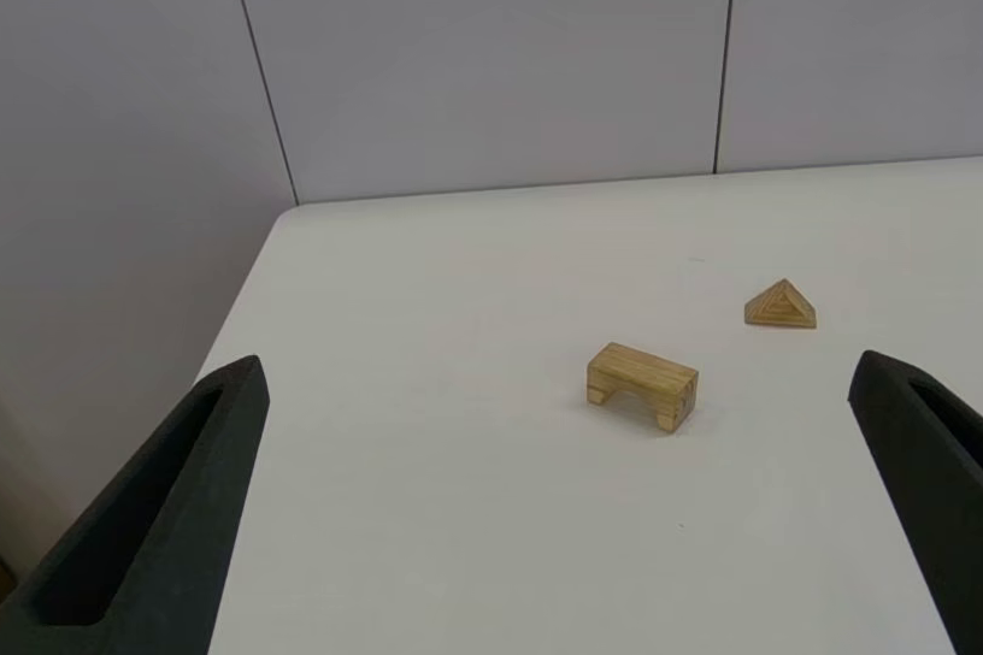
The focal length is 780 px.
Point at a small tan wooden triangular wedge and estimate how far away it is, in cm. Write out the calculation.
Pixel: (777, 308)
Edges: (749, 301), (810, 304)
Size in pixels = sqrt((810 - 749)**2 + (304 - 301)**2) = 61 px
Real size ~ 4.1 cm
Depth = focal length * real size / size in pixels = 780 * 4.1 / 61 = 52.4 cm
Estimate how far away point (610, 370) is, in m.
0.469
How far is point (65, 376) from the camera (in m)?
0.904
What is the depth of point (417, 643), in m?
0.369
